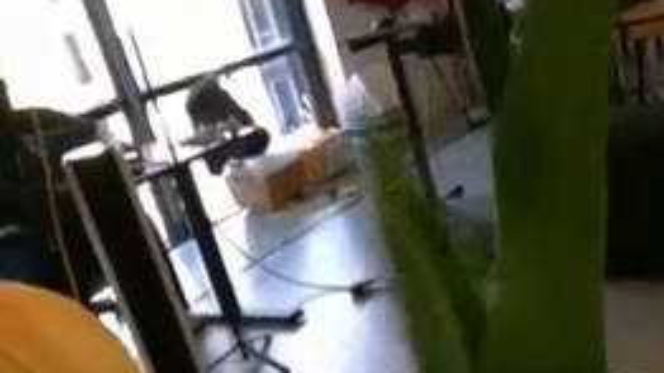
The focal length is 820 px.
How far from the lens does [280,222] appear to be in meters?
4.795

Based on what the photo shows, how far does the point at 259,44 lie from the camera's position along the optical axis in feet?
17.643

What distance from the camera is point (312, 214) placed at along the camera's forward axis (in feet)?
15.706

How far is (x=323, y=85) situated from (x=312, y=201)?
0.943m

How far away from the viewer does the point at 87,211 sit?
2.495 m

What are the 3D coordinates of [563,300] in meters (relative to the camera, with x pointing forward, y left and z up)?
(0.096, -0.028, -0.014)

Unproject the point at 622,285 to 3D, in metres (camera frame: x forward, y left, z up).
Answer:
(2.760, -1.019, -0.343)

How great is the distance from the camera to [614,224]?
277.5 cm

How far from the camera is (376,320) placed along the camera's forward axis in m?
3.080

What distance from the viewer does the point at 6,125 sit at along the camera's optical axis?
2.418 metres

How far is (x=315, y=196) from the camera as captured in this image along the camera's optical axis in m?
5.093

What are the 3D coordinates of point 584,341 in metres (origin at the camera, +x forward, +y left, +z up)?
(0.097, -0.031, -0.019)

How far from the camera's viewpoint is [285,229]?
15.099ft

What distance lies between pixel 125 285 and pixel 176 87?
2495mm
